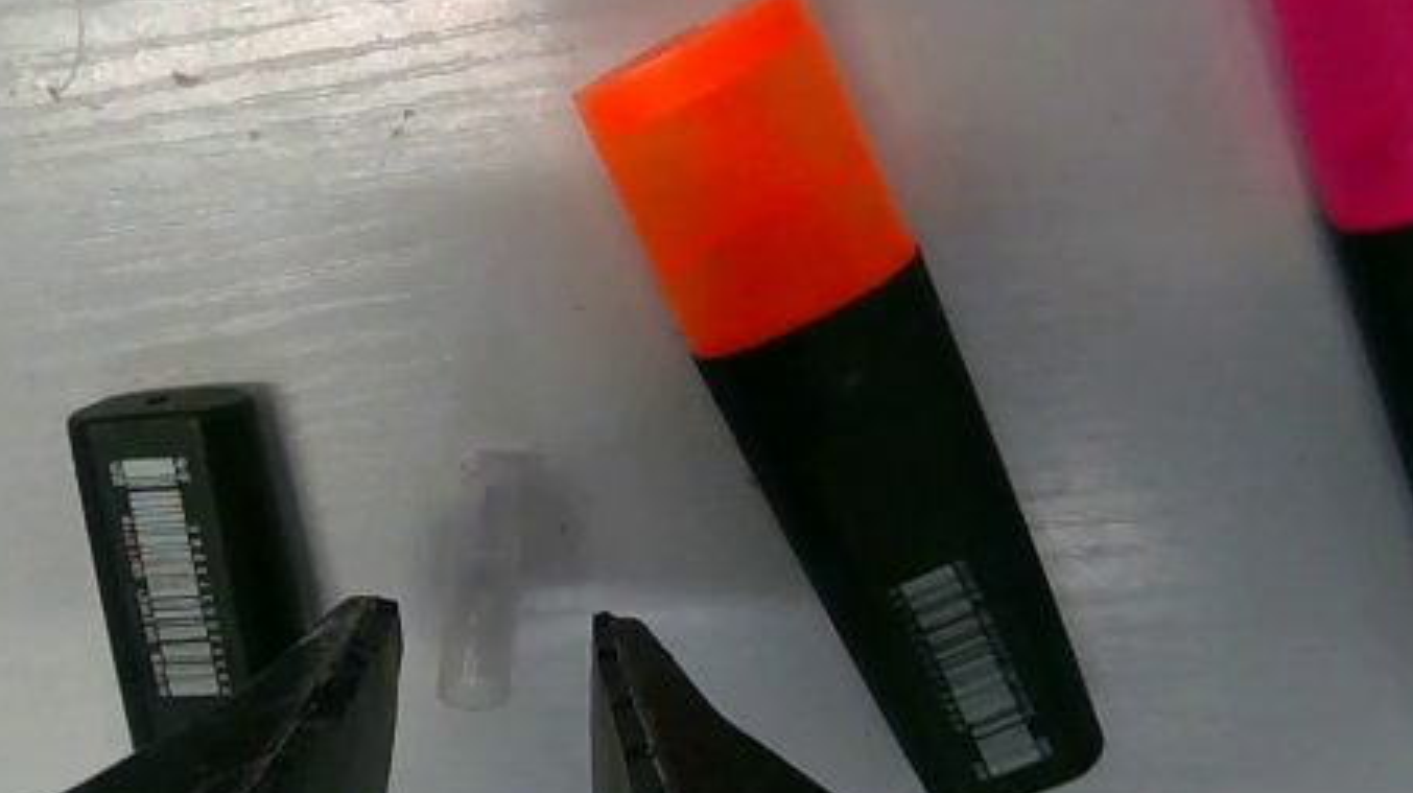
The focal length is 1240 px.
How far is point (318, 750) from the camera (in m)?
0.11
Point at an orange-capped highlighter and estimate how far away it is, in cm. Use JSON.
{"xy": [734, 148], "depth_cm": 12.8}
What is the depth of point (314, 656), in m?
0.12
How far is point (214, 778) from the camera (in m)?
0.09
